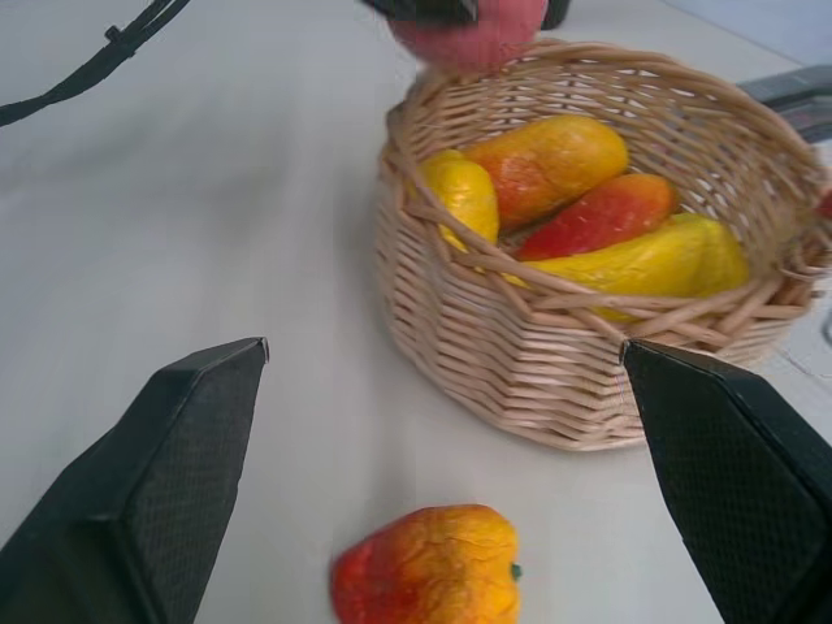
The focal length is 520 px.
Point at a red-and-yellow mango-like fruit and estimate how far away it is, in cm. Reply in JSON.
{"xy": [429, 567], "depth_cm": 16.9}
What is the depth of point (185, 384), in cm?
7.0
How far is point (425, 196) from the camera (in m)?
0.199
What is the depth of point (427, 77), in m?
0.272
